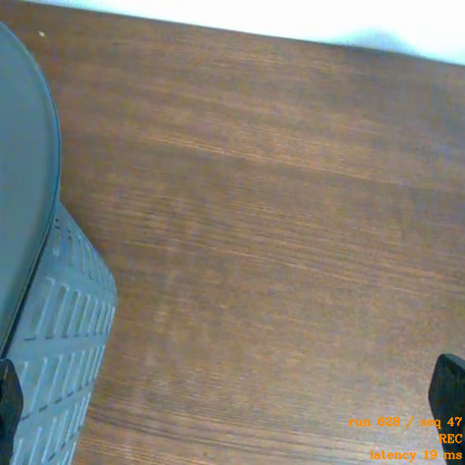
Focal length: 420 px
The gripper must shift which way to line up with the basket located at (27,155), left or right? left
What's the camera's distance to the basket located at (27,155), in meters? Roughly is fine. 0.13 metres
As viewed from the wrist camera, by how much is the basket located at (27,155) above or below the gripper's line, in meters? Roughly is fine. up: 0.04 metres
